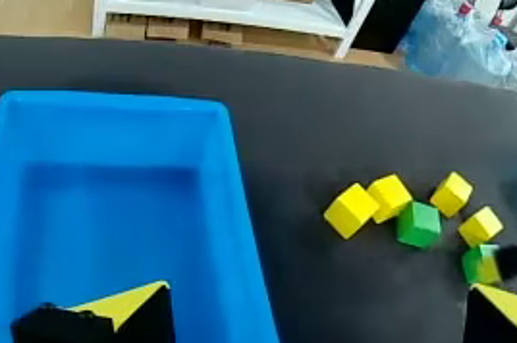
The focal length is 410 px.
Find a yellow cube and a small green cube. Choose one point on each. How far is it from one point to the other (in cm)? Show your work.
Yellow cube: pixel (357, 205), depth ≈ 33.5 cm
Small green cube: pixel (417, 220), depth ≈ 35.4 cm
Difference across the image ≈ 5.9 cm
Depth difference = 35.4 - 33.5 = 1.9 cm
Total distance = √(difference across the image² + depth difference²) = √(5.9² + 1.9²) = 6.2 cm
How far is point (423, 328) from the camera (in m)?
0.31
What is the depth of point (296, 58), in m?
0.49
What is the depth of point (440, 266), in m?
0.36
